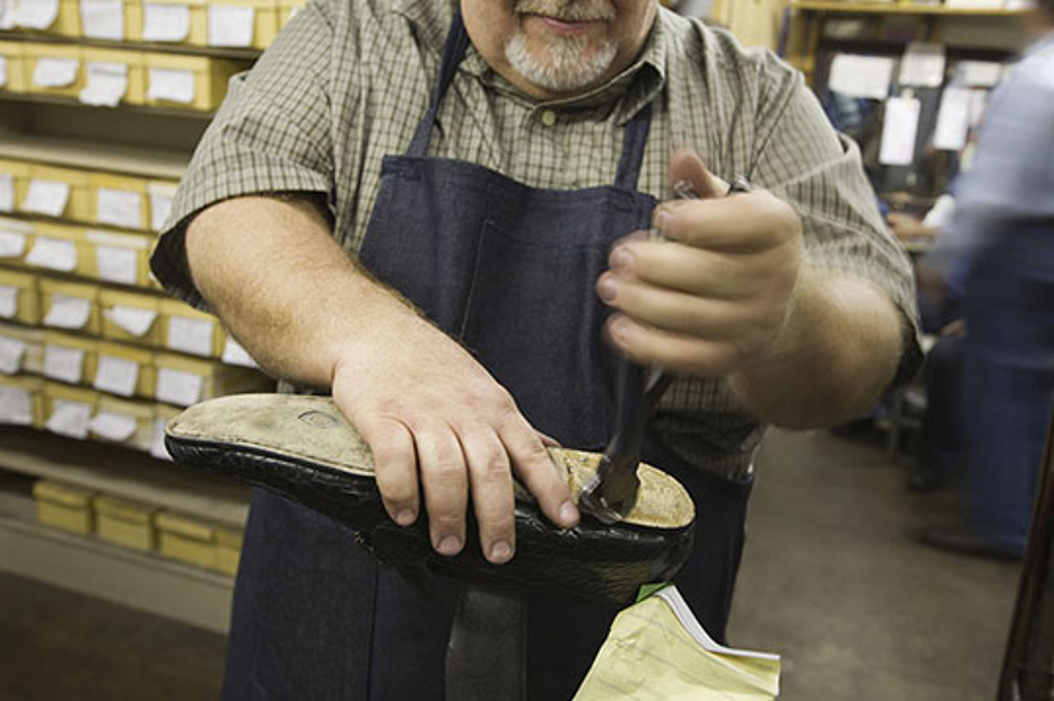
Between the yellow box near <187, 81> and the cardboard box near <126, 523>, how far is it in metres? Format: JSON
Answer:
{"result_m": 0.88}
